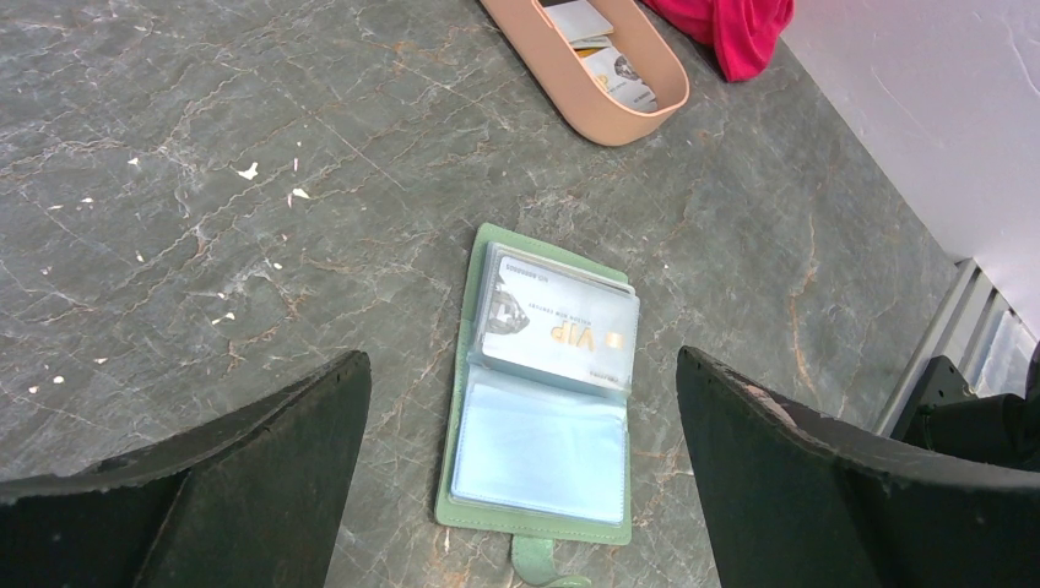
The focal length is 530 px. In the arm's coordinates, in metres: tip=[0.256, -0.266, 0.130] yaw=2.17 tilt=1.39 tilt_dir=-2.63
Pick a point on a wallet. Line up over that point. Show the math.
Wallet: at (541, 471)
Where the gripper would land: (414, 445)
Gap right in the image ≈ 0.062 m
Gap up in the image ≈ -0.008 m
Image right, in the arm's axes = (cos(yaw), sin(yaw)) = (cos(2.17), sin(2.17)) = (-0.564, 0.826)
Image up, in the arm's axes = (-sin(yaw), cos(yaw)) = (-0.826, -0.564)
Move = gap right · image right + gap up · image up = 0.062 · (-0.564, 0.826) + (-0.008) · (-0.826, -0.564) = (-0.028, 0.056) m
Target = tip + move = (0.256, -0.266) + (-0.028, 0.056) = (0.228, -0.210) m
Distance to move = √((-0.028)² + 0.056²) = 0.063 m
Lined up already (within 0.02 m)? 0.063 ≥ 0.02, so no
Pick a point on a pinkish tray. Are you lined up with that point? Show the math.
Pinkish tray: at (601, 120)
Where the gripper would land: (414, 445)
Gap right in the image ≈ 0.096 m
Gap up in the image ≈ 0.214 m
Image right, in the arm's axes = (cos(yaw), sin(yaw)) = (cos(2.17), sin(2.17)) = (-0.564, 0.826)
Image up, in the arm's axes = (-sin(yaw), cos(yaw)) = (-0.826, -0.564)
Move = gap right · image right + gap up · image up = 0.096 · (-0.564, 0.826) + 0.214 · (-0.826, -0.564) = (-0.231, -0.041) m
Target = tip + move = (0.256, -0.266) + (-0.231, -0.041) = (0.025, -0.307) m
Distance to move = √((-0.231)² + (-0.041)²) = 0.235 m
Lined up (within 0.02 m)? 0.235 ≥ 0.02, so no
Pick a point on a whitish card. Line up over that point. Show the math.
Whitish card: at (557, 332)
Where the gripper would land: (414, 445)
Gap right in the image ≈ 0.066 m
Gap up in the image ≈ 0.061 m
Image right, in the arm's axes = (cos(yaw), sin(yaw)) = (cos(2.17), sin(2.17)) = (-0.564, 0.826)
Image up, in the arm's axes = (-sin(yaw), cos(yaw)) = (-0.826, -0.564)
Move = gap right · image right + gap up · image up = 0.066 · (-0.564, 0.826) + 0.061 · (-0.826, -0.564) = (-0.088, 0.020) m
Target = tip + move = (0.256, -0.266) + (-0.088, 0.020) = (0.168, -0.246) m
Distance to move = √((-0.088)² + 0.020²) = 0.090 m
Lined up already (within 0.02 m)? 0.090 ≥ 0.02, so no
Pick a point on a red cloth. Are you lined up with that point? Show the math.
Red cloth: at (736, 25)
Where the gripper would land: (414, 445)
Gap right in the image ≈ 0.237 m
Gap up in the image ≈ 0.375 m
Image right, in the arm's axes = (cos(yaw), sin(yaw)) = (cos(2.17), sin(2.17)) = (-0.564, 0.826)
Image up, in the arm's axes = (-sin(yaw), cos(yaw)) = (-0.826, -0.564)
Move = gap right · image right + gap up · image up = 0.237 · (-0.564, 0.826) + 0.375 · (-0.826, -0.564) = (-0.443, -0.016) m
Target = tip + move = (0.256, -0.266) + (-0.443, -0.016) = (-0.187, -0.282) m
Distance to move = √((-0.443)² + (-0.016)²) = 0.443 m
Lined up (within 0.02 m)? 0.443 ≥ 0.02, so no
